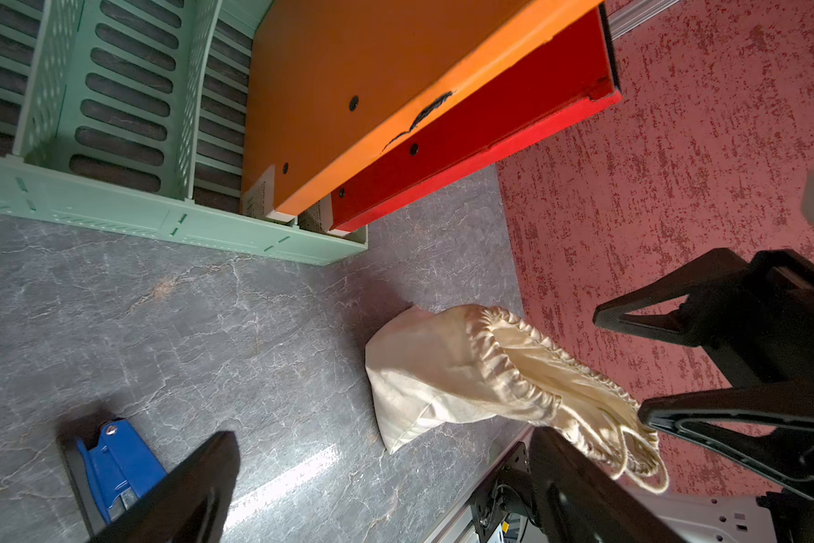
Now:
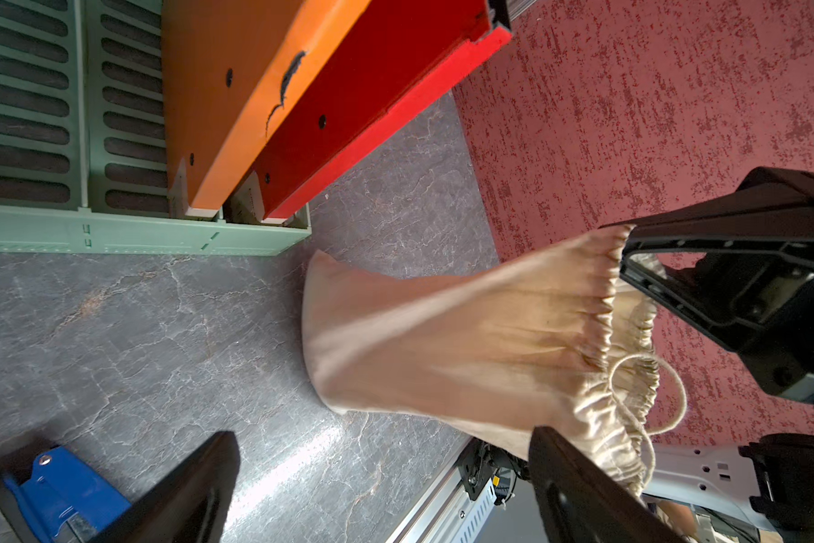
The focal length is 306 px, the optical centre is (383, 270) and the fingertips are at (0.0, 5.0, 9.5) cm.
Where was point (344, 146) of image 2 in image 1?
[435, 174]
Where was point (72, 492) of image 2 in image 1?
[129, 466]
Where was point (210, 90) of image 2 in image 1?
[322, 111]
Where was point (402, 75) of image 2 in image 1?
[512, 120]
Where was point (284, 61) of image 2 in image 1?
[430, 97]
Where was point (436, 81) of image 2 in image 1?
[544, 128]
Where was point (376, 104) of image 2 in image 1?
[479, 140]
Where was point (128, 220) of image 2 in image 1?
[221, 214]
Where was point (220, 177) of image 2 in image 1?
[314, 187]
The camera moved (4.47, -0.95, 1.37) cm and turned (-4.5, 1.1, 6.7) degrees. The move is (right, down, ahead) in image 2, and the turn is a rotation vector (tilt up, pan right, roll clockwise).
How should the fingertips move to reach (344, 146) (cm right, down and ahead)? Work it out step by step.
In image 1: (435, 174)
Lens distortion: small
Corrected for the turn = (435, 174) rotated by (4.5, -1.1, -6.7) degrees = (417, 142)
Shift in x = 417 - 344 = 73 px
Pixels from centre = 417 - 383 = 34 px
Depth = (focal length * move right - pixels from centre * move ahead) / shift = (306 * 4.47 - 34 * 1.37) / 73 = (1367.82 - 46.58) / 73 = 1321.24 / 73 = 18.1 cm
Right of the camera: about -2.3 cm
Down from the camera: about -6.9 cm
From the fingertips = (right, down, depth) - fingertips = (-2.3, -6.9, 18.1) - (0.0, 5.0, 9.5) = (-2.3, -11.9, 8.6) cm
Between the fingers? no
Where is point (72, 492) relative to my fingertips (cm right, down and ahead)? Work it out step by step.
In image 1: (129, 466)
Lens distortion: small
Corrected for the turn = (129, 466) rotated by (4.5, -1.1, -6.7) degrees = (154, 463)
Shift in x = 154 - 72 = 82 px
Pixels from centre = 154 - 383 = -229 px
Depth = (focal length * move right - pixels from centre * move ahead) / shift = (306 * 4.47 - (-229) * 1.37) / 82 = (1367.82 - (-313.73)) / 82 = 1681.55 / 82 = 20.5 cm
Right of the camera: about -20.9 cm
Down from the camera: about 13.9 cm
From the fingertips = (right, down, depth) - fingertips = (-20.9, 13.9, 20.5) - (0.0, 5.0, 9.5) = (-20.9, 8.9, 11.0) cm
Between the fingers? no
